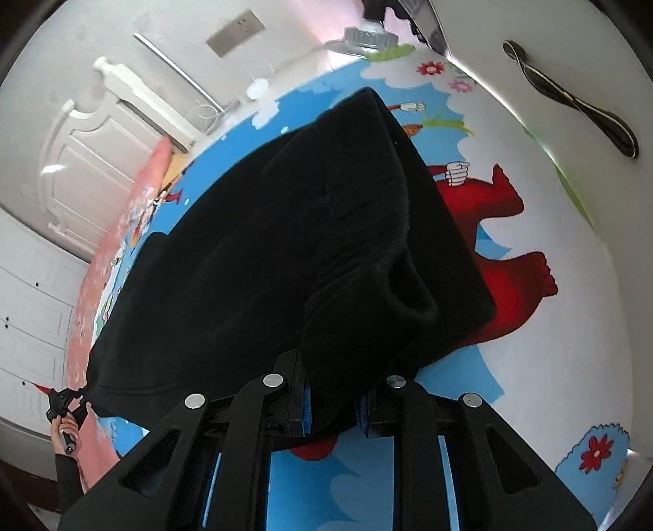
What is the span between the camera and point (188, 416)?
0.059m

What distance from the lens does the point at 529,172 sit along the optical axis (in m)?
0.119

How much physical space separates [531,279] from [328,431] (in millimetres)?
140

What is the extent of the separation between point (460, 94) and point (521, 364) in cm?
23.1

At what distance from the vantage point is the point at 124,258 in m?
0.526

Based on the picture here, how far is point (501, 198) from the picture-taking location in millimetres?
125

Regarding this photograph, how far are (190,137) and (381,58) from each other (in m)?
0.759

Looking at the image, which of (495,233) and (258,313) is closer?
(495,233)

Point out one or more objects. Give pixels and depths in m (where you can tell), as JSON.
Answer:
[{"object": "sheet", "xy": [551, 367]}, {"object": "pants", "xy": [286, 254], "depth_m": 0.158}]

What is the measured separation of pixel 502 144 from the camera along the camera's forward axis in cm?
13.5

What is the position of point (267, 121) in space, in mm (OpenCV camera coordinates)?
(-94, -233, 331)

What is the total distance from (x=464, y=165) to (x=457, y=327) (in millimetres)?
112

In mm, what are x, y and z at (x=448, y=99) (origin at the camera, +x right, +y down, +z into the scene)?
(113, -162, 175)

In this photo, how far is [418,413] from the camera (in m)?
0.062

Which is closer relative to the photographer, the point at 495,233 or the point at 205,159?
the point at 495,233

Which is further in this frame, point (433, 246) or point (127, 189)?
point (127, 189)

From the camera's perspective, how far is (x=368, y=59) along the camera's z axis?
0.280 metres

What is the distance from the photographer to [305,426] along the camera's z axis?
6.9 cm
